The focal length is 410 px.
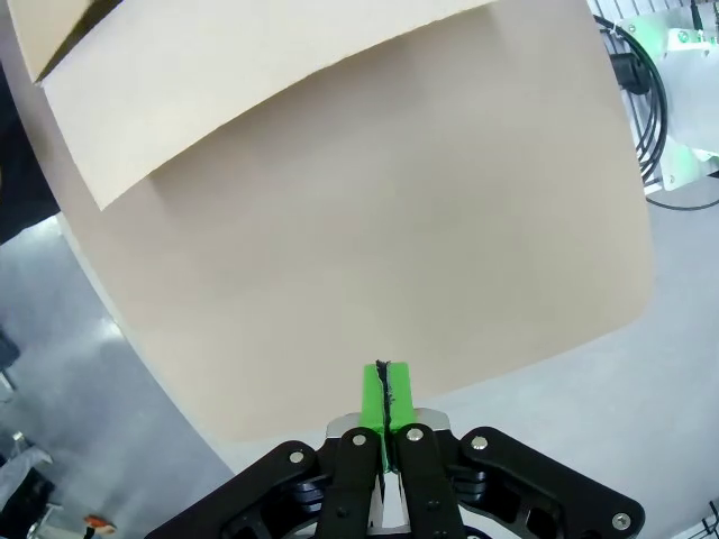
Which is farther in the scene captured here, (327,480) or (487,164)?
(487,164)

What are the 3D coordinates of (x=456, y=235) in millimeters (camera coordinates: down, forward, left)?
(-37, 365, -91)

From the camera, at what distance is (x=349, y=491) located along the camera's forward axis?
0.086 m

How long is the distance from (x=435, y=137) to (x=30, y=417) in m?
3.257

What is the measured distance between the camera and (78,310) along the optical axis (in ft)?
5.289

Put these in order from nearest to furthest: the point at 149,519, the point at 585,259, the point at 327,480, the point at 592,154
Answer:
1. the point at 327,480
2. the point at 592,154
3. the point at 585,259
4. the point at 149,519

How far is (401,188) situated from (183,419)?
1887 millimetres

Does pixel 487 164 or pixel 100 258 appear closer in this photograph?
pixel 487 164

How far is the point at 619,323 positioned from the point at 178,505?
109.66 inches

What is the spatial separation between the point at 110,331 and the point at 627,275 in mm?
1928

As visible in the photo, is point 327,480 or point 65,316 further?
point 65,316

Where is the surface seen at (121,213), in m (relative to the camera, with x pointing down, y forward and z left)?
(-0.067, 0.390, 0.258)

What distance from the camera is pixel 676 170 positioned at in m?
0.414

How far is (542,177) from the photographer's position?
1.092 ft

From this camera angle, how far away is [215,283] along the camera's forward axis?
16.34 inches

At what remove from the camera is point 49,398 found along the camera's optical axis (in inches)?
77.54

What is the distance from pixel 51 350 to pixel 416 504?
95.88 inches

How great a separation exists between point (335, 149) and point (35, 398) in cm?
286.0

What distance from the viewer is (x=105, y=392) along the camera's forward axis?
5.995 ft

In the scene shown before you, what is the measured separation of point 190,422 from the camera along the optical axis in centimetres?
181.0

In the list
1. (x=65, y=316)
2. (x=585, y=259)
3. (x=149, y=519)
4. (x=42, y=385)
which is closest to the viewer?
(x=585, y=259)

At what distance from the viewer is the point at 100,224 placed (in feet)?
1.307

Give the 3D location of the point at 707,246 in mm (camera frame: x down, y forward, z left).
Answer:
(-55, 571, -670)
